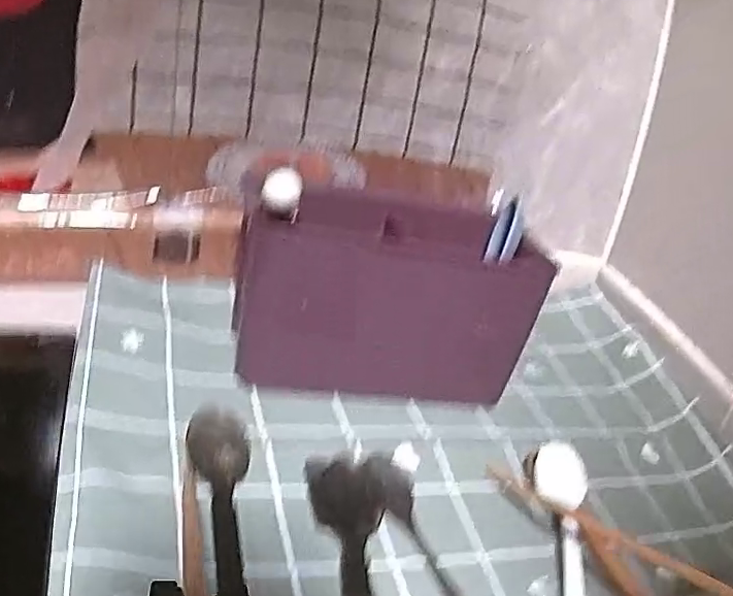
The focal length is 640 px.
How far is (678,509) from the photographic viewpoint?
37.4cm

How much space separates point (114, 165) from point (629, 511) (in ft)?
1.35

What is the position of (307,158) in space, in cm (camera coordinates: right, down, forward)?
(-4.0, -10.4, 46.5)

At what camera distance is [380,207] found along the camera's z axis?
41.0 cm

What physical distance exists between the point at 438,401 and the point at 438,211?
12.3 centimetres

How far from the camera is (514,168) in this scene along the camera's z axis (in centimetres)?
52.1

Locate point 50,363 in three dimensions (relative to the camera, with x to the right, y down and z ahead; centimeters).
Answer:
(-18.5, 3.5, 33.9)

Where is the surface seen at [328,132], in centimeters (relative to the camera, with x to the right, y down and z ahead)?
(-2.3, -12.2, 46.0)

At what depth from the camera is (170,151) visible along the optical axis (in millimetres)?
430

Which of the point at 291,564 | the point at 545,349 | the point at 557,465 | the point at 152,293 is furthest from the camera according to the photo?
the point at 545,349

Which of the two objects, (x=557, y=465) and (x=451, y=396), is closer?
(x=557, y=465)

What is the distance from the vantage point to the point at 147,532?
0.829ft

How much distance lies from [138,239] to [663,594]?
415 mm

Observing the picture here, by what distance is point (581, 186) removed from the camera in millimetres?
547

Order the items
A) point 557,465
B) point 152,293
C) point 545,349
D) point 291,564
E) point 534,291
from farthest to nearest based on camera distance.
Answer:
point 545,349 → point 152,293 → point 534,291 → point 557,465 → point 291,564

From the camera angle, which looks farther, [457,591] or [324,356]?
[324,356]

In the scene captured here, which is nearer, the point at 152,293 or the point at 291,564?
the point at 291,564

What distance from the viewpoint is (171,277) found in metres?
0.46

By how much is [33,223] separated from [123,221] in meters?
0.07

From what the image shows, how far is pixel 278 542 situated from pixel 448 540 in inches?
3.46

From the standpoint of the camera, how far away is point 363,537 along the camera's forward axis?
289mm

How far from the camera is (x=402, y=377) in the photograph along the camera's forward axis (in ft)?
1.27

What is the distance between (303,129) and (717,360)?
36.0 cm
